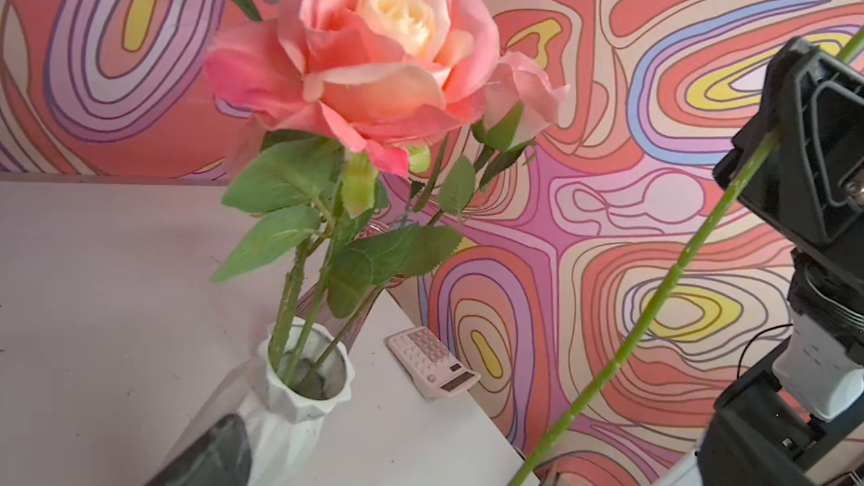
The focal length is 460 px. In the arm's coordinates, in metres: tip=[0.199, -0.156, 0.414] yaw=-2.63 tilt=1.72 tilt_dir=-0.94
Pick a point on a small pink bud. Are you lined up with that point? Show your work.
Small pink bud: pixel (523, 94)
Spot straight below the gripper: below the image
Error right in the image ≈ -0.001 m
Error up in the image ≈ 0.213 m
Image right, in the arm's axes = (cos(yaw), sin(yaw)) = (cos(-2.63), sin(-2.63)) = (-0.872, -0.490)
Image up, in the arm's axes = (-sin(yaw), cos(yaw)) = (0.490, -0.872)
Move = error right × image right + error up × image up = -0.001 × (-0.872, -0.490) + 0.213 × (0.490, -0.872) = (0.105, -0.185) m
Goal = tip + move = (0.199, -0.156) + (0.105, -0.185) = (0.304, -0.341) m
Distance to move = √(0.105² + (-0.185)²) = 0.213 m
Lined up (within 0.02 m)? 0.213 ≥ 0.02, so no
